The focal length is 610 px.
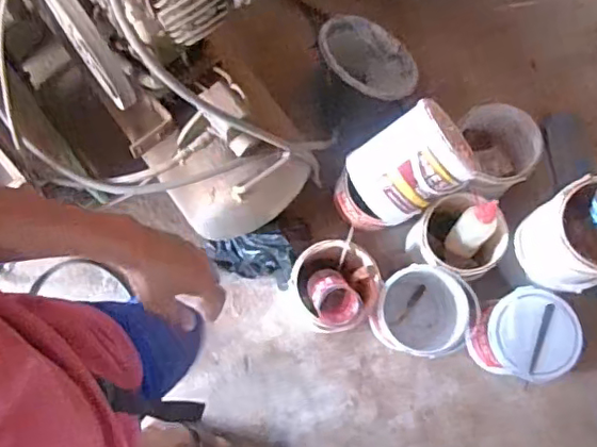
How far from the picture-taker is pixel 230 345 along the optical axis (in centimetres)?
137.5

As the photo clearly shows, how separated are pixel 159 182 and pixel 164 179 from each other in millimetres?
12

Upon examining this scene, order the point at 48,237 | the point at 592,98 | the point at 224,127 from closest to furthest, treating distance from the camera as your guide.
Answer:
the point at 48,237
the point at 224,127
the point at 592,98

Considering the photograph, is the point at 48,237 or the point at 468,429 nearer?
the point at 48,237

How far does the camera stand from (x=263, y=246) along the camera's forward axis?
4.472 ft

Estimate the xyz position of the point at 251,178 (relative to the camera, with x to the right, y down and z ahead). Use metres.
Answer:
(-0.090, -0.085, 1.146)

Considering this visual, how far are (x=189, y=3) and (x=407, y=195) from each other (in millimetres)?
530

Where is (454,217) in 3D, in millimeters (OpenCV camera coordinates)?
(338, -13, 1349)

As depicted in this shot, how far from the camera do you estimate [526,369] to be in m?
1.22

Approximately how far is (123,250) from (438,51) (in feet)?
4.32

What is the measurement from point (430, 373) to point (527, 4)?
3.179ft

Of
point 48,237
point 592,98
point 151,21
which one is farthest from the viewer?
point 592,98

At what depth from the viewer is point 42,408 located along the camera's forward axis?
0.36 metres

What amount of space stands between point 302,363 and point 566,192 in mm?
657

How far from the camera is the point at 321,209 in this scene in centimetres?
149.5

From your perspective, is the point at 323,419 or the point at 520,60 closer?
the point at 323,419

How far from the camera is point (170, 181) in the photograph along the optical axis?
1.11 meters

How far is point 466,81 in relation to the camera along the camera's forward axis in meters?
1.66

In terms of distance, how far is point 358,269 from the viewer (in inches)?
50.13

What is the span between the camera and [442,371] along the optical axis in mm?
1387

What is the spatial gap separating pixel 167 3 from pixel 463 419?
3.462 feet

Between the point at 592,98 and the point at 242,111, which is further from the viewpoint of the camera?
the point at 592,98

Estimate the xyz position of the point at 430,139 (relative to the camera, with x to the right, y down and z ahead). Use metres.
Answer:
(0.237, -0.151, 1.118)
